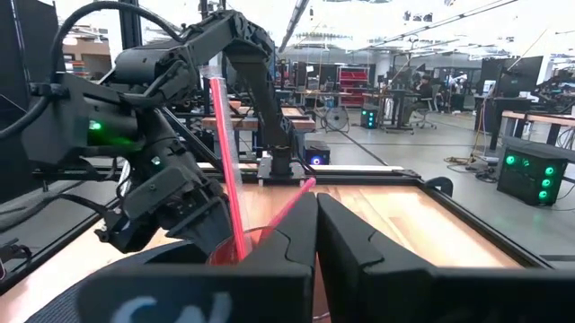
[INFO] nearer of pixel (278, 152) and pixel (375, 120): pixel (278, 152)
[INFO] pixel (468, 98)/pixel (37, 87) farther from lens: pixel (468, 98)
[INFO] pixel (415, 21) distance from viewpoint: 4.96 m
[INFO] pixel (347, 172) range from camera: 0.82 m
[INFO] direct distance pixel (477, 207)–pixel (278, 152): 2.94 m
[INFO] pixel (477, 207) depth from viewpoint: 2.91 m
